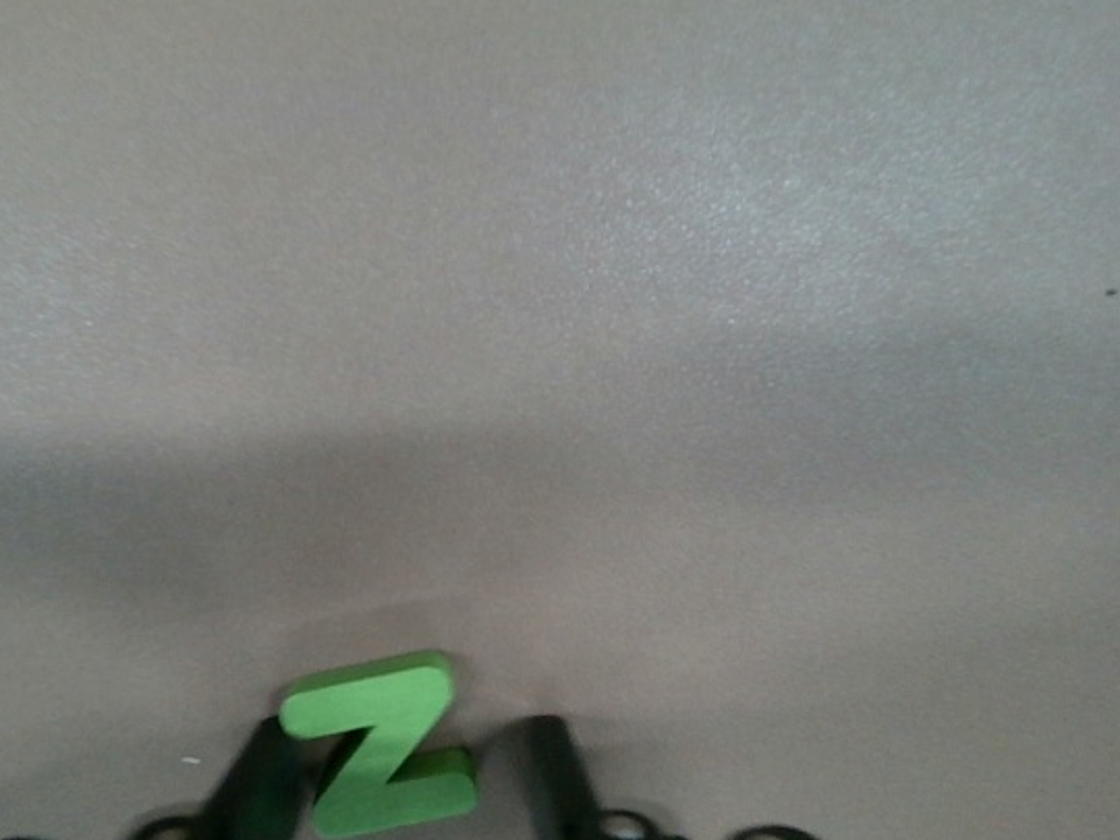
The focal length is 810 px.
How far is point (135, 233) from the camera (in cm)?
14.4
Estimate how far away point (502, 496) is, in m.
0.148
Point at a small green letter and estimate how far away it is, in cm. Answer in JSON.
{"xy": [393, 700], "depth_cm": 14.2}
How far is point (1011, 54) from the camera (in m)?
0.137
